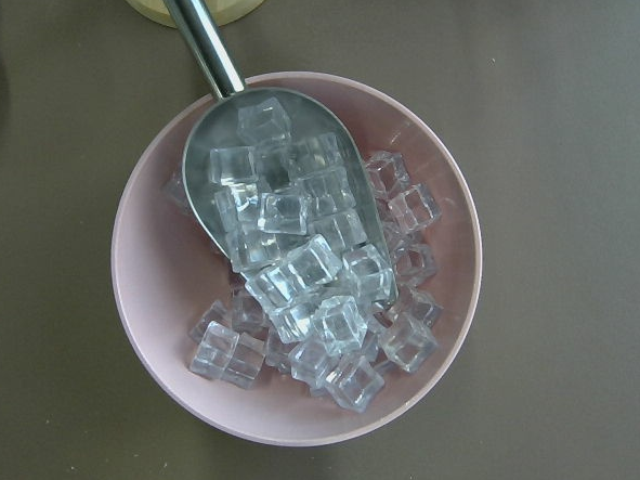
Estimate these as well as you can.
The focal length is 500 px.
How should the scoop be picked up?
Grip it by its handle and keep it level so the cubes don't slide off.
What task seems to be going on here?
Clear ice cubes are being scooped up from or tipped into a bowl.
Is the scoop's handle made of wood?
No, it looks like shiny metal.
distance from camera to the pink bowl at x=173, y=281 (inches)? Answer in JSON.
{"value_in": 12.6}
